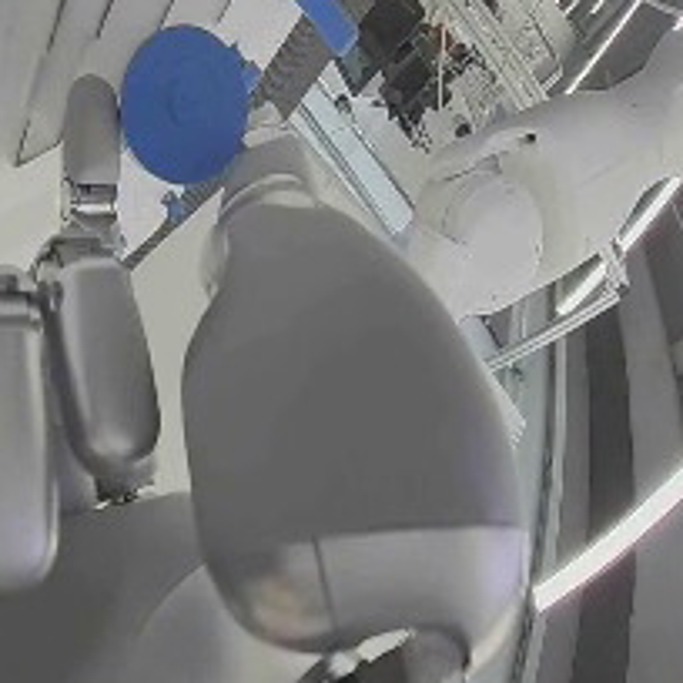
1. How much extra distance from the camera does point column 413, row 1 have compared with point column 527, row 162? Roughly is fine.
About 1.2 m
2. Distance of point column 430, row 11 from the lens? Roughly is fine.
About 1.5 m
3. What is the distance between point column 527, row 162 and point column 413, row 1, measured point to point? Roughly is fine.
About 1.5 m
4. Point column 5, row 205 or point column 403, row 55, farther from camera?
Point column 403, row 55
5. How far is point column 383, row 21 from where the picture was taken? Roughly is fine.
About 1.6 m
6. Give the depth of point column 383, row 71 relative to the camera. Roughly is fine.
About 1.8 m
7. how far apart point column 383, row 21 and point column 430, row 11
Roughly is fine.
About 0.2 m
